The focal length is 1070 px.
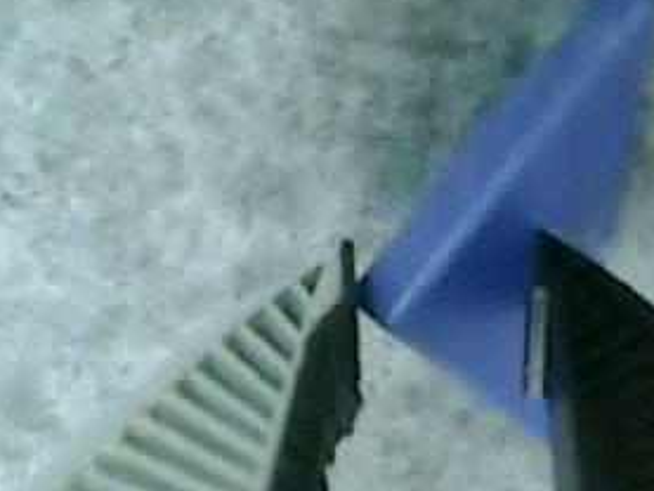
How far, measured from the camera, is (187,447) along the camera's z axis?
0.320 feet

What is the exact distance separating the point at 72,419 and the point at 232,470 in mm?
66

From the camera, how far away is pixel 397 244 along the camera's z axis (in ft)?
0.41

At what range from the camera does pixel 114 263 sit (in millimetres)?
140

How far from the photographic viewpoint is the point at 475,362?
0.426ft

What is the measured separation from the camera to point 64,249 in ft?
0.46

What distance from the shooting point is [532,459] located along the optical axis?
154 millimetres

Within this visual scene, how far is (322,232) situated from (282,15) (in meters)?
0.03

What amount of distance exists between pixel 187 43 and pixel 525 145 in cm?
4.0

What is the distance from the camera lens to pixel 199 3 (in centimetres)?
12.1

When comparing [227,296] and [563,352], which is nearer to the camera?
[563,352]

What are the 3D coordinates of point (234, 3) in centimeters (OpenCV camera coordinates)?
(-1.0, -2.7, 12.1)

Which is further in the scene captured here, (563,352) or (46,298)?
(46,298)

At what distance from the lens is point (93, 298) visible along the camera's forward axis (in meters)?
0.14

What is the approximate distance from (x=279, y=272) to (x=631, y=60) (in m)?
0.05

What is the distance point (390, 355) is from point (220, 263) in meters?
0.03

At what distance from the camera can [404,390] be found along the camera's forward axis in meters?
0.15

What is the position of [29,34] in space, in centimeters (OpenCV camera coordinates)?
(-3.3, -2.4, 12.4)

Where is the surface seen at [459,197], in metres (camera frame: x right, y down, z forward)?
(0.015, -0.005, 0.119)

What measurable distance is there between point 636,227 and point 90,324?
0.234 feet
